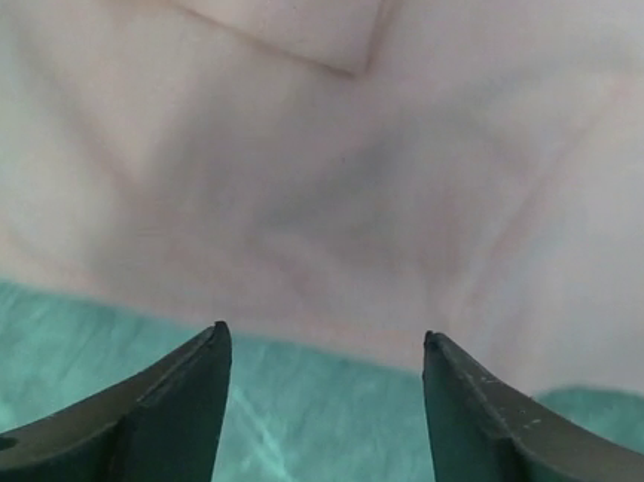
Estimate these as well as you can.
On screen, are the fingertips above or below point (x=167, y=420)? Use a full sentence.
In the camera image, the fingertips are above point (x=167, y=420).
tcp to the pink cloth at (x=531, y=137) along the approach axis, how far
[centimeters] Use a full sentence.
Along the tool axis, the pink cloth at (x=531, y=137) sits beyond the tool tip by 6 cm.
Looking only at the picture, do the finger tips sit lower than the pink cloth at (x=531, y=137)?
Yes.
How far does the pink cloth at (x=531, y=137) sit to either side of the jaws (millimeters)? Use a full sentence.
With respect to the gripper tips, the lateral displacement of the pink cloth at (x=531, y=137) is 58 mm to the right.
